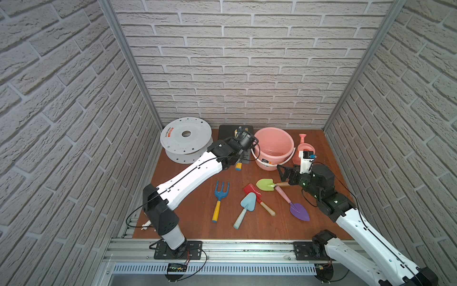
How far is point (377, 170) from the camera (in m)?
0.812
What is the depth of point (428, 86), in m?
0.595
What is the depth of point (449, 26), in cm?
53.8
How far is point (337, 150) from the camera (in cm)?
113.1
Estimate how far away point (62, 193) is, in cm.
54.9
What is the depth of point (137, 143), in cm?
97.7
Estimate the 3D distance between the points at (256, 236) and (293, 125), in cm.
80.3
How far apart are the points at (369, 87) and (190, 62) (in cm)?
91.9
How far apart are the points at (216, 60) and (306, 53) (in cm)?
45.7
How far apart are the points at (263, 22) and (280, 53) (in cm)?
17.1
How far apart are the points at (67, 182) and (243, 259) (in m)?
0.715
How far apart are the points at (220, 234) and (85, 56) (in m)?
0.892
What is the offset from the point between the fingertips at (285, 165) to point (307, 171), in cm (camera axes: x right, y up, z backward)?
6.4, -1.5, 8.1
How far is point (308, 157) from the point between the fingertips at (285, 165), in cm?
13.6
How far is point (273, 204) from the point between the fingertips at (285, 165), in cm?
24.5
